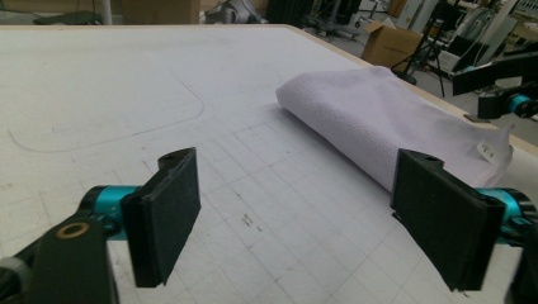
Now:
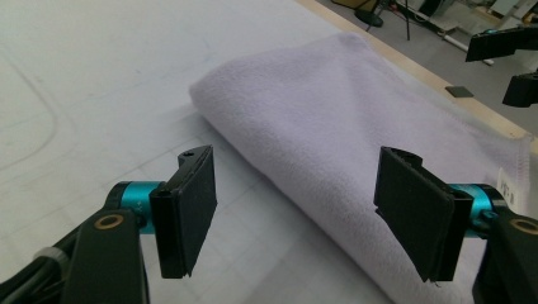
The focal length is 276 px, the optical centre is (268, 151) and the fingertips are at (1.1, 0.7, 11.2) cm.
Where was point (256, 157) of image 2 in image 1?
[319, 124]
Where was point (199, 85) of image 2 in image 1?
[283, 86]
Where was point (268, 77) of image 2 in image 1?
[324, 83]
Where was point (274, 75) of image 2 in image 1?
[328, 83]
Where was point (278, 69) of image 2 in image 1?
[330, 80]
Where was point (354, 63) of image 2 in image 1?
[380, 83]
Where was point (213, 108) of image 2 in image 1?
[292, 97]
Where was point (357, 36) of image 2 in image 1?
[382, 68]
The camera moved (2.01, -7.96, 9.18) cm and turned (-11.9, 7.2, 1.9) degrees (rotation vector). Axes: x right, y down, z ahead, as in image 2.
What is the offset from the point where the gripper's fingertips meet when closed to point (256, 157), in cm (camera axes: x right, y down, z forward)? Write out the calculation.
In image 1: (319, 124)
Lens distortion: small
Corrected for the turn = (319, 124) rotated by (11.9, -7.2, -1.9) degrees = (283, 64)
Shift in y = 64 − 157 = -93 px
Pixels from centre = 64 − 151 = -87 px
Depth = (focal length × move down − pixels from centre × move ahead) / shift = (276 × (-7.96) − (-87) × 9.18) / (-93) = (-2196.96 − (-798.66)) / (-93) = -1398.3 / (-93) = 15.0 cm
Right of the camera = (x − centre x) × depth / focal length = (256 − 268) × 15.0 / 276 = -0.7 cm
Down from the camera = (y − centre y) × depth / focal length = (157 − 151) × 15.0 / 276 = 0.3 cm
From the fingertips = (right, down, depth) − fingertips = (-0.7, 0.3, 15.0) − (1.1, 0.7, 11.2) = (-1.8, -0.4, 3.8) cm
Between the fingers? no
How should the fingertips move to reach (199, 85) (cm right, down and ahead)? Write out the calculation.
In image 1: (283, 86)
Lens distortion: small
Corrected for the turn = (283, 86) rotated by (11.9, -7.2, -1.9) degrees = (245, 21)
Shift in y = 21 − 85 = -64 px
Pixels from centre = 21 − 151 = -130 px
Depth = (focal length × move down − pixels from centre × move ahead) / shift = (276 × (-7.96) − (-130) × 9.18) / (-64) = (-2196.96 − (-1193.4)) / (-64) = -1003.56 / (-64) = 15.7 cm
Right of the camera = (x − centre x) × depth / focal length = (199 − 268) × 15.7 / 276 = -3.9 cm
Down from the camera = (y − centre y) × depth / focal length = (85 − 151) × 15.7 / 276 = -3.8 cm
From the fingertips = (right, down, depth) − fingertips = (-3.9, -3.8, 15.7) − (1.1, 0.7, 11.2) = (-5.0, -4.5, 4.5) cm
Between the fingers? no
